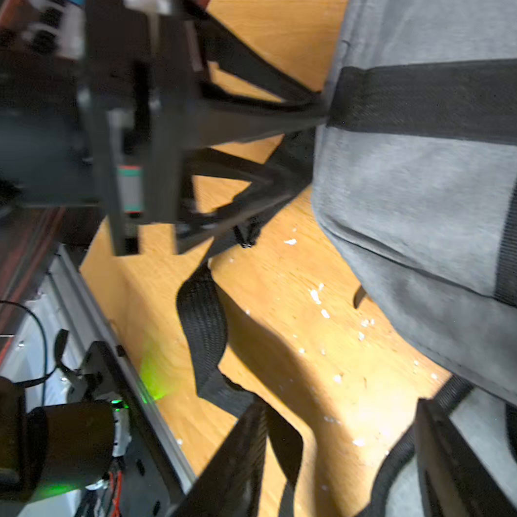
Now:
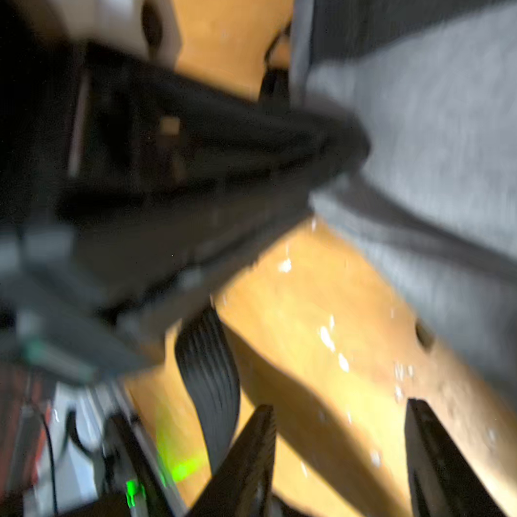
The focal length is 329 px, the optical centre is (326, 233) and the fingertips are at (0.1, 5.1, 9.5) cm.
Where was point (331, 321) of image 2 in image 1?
[320, 285]
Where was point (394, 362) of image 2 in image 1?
[361, 316]
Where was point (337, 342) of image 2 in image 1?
[322, 299]
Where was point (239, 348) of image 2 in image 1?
[228, 304]
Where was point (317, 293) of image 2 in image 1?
[312, 265]
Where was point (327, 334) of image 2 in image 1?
[316, 294]
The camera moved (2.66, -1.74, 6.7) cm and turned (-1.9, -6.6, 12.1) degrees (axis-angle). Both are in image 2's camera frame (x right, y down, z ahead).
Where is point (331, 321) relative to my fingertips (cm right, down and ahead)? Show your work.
In image 1: (320, 285)
Lens distortion: small
Corrected for the turn = (320, 285) rotated by (1.9, 6.6, -12.1) degrees = (368, 270)
Shift in y = 270 - 321 = -51 px
Pixels from centre = 270 - 233 = 37 px
Depth = (focal length · move down - pixels from centre · move ahead) / shift = (329 · (-1.74) - 37 · 6.7) / (-51) = (-572.46 - 247.9) / (-51) = -820.36 / (-51) = 16.1 cm
Right of the camera ≈ 0.2 cm
Down from the camera ≈ 4.0 cm
Offset = (right, down, depth) - fingertips = (0.2, 4.0, 16.1) - (0.1, 5.1, 9.5) = (0.1, -1.1, 6.6) cm
Between the fingers? no
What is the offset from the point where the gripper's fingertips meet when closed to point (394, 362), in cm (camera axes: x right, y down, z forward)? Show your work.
In image 1: (361, 316)
Lens distortion: small
Corrected for the turn = (361, 316) rotated by (1.9, 6.6, -12.1) degrees = (415, 293)
Shift in y = 293 - 362 = -69 px
Pixels from centre = 293 - 233 = 60 px
Depth = (focal length · move down - pixels from centre · move ahead) / shift = (329 · (-1.74) - 60 · 6.7) / (-69) = (-572.46 - 402) / (-69) = -974.46 / (-69) = 14.1 cm
Right of the camera ≈ 2.9 cm
Down from the camera ≈ 5.1 cm
Offset = (right, down, depth) - fingertips = (2.9, 5.1, 14.1) - (0.1, 5.1, 9.5) = (2.8, 0.0, 4.6) cm
Between the fingers? no
